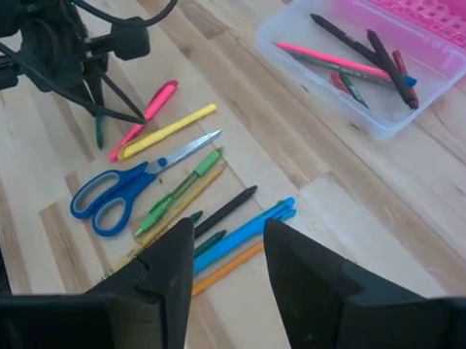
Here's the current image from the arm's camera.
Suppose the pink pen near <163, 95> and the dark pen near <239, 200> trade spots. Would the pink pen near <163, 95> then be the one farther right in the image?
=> Yes.
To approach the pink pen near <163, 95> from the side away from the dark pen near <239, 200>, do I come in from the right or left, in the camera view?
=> Left.
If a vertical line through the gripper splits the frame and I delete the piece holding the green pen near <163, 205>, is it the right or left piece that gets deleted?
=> Left.
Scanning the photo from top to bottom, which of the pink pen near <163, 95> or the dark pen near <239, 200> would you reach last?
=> The dark pen.
